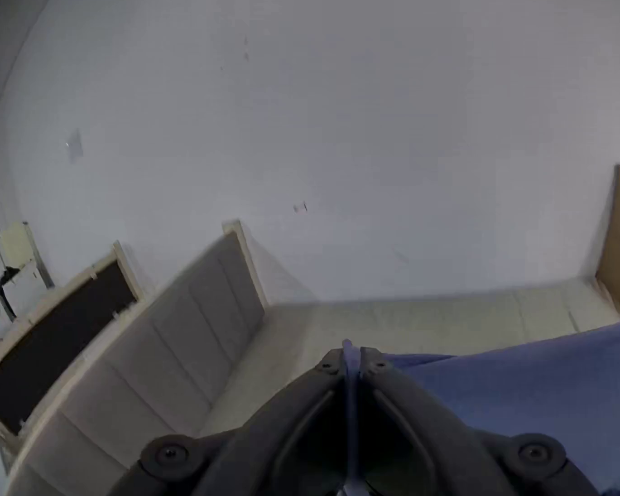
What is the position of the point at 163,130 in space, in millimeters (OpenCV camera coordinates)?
(-608, -462, 879)

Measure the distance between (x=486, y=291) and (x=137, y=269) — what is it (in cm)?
174.7

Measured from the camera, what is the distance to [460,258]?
0.81 metres

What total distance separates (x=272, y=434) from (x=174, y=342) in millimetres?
663

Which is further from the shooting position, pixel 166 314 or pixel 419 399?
pixel 166 314

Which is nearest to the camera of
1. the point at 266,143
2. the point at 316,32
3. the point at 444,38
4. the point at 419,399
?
the point at 419,399

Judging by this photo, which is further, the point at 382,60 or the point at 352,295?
the point at 352,295

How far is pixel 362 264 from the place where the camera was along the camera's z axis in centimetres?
92.0

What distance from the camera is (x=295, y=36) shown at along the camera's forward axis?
0.62 meters

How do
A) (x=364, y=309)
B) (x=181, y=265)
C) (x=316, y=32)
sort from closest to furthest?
(x=316, y=32), (x=364, y=309), (x=181, y=265)

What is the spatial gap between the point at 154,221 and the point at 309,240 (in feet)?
2.54

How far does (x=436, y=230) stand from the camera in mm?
787

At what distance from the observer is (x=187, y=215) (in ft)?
3.38

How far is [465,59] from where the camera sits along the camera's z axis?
519mm

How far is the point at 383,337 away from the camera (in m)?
0.77

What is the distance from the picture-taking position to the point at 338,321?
0.89 metres

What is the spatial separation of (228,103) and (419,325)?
3.248 ft

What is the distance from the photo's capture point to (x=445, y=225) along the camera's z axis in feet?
2.53

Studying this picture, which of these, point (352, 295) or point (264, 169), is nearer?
point (264, 169)

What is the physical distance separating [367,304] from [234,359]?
52.3cm

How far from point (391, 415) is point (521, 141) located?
0.89 metres

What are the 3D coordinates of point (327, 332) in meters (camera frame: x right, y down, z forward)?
(0.056, 0.292, 0.857)

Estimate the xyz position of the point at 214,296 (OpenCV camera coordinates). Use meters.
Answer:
(-0.301, 0.150, 0.774)
